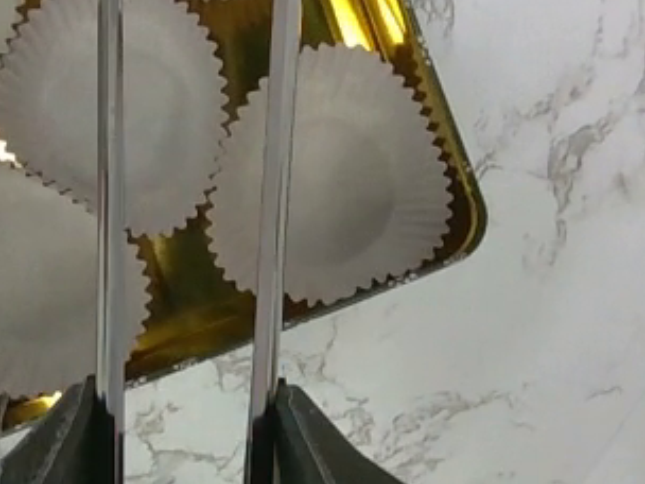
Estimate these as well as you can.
Has point (590, 156) got more than 10 centimeters of space between it and the camera? Write 1 for yes and 0 for no.
Answer: 1
What's the z-distance of point (399, 45) from the camera? Give it in centimeters. Number only.
Answer: 25.7
How far is point (62, 15) to point (427, 30)? Give it in centimeters. Number only.
Answer: 12.2
Which is at a greater distance from the camera, point (584, 209) or point (359, 294)?
Answer: point (584, 209)
